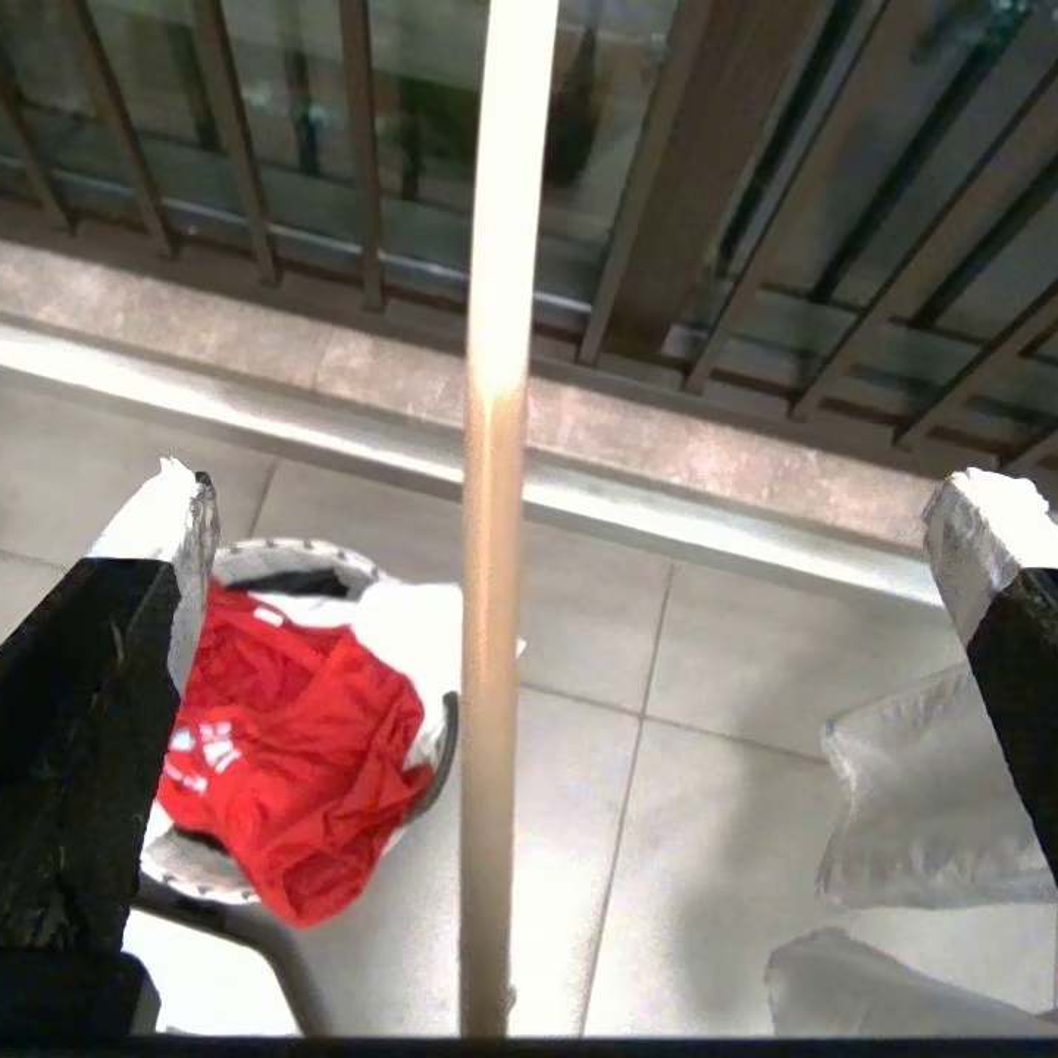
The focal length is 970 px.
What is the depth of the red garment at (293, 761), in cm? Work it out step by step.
Actual size ≈ 25.0 cm
Endpoints: (252, 883), (339, 628)
Size in the image = sqrt((339 - 252)^2 + (883 - 628)^2) = 269 px
Distance from the camera = focal length * actual size / size in the image = 970 * 25.0 / 269 = 90.1 cm
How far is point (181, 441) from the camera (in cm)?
136.5
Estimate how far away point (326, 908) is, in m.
0.899
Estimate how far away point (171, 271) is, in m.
1.136
